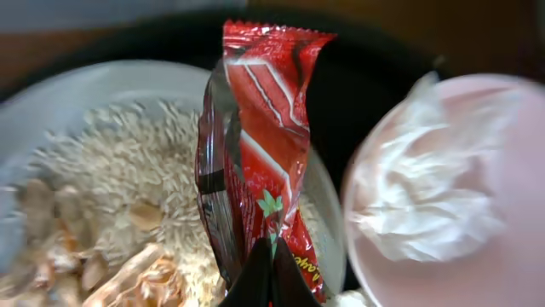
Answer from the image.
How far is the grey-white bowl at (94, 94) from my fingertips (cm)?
Roughly 10.9 centimeters.
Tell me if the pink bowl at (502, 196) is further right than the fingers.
Yes.
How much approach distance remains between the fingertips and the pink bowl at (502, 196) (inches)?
1.8 inches more.
